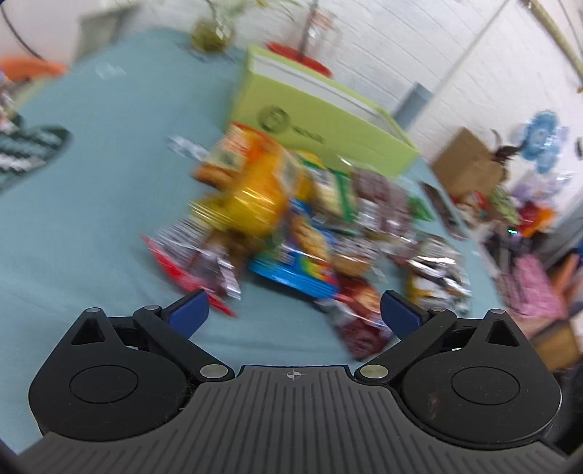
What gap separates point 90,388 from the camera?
43mm

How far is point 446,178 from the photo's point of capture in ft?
3.054

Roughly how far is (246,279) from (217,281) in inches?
1.68

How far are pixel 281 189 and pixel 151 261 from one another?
0.110 m

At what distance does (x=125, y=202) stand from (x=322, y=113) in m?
0.244

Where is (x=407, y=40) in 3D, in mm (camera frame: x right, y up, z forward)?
(336, 574, 631)

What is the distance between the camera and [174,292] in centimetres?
17.5

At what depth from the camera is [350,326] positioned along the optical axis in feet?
0.711

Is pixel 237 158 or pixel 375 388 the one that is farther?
pixel 237 158

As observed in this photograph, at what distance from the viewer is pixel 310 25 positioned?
1.753ft

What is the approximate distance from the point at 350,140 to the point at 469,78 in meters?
0.774

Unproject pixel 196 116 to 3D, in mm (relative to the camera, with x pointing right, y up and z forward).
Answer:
(-133, 149, 320)

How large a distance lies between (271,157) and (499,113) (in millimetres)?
1137

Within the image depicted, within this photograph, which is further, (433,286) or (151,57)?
(151,57)

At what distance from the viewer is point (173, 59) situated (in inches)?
16.11

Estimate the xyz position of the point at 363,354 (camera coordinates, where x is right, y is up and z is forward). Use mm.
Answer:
(57, -106, 208)

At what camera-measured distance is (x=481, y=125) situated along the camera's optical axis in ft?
2.845

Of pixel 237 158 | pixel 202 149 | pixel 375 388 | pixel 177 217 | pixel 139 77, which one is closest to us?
pixel 375 388

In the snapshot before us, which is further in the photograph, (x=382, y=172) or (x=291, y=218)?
(x=382, y=172)

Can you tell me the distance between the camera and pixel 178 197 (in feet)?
0.748

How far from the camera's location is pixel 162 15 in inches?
19.65

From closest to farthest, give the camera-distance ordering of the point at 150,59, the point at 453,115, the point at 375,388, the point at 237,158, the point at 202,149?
1. the point at 375,388
2. the point at 237,158
3. the point at 202,149
4. the point at 150,59
5. the point at 453,115

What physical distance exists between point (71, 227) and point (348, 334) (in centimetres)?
24.2
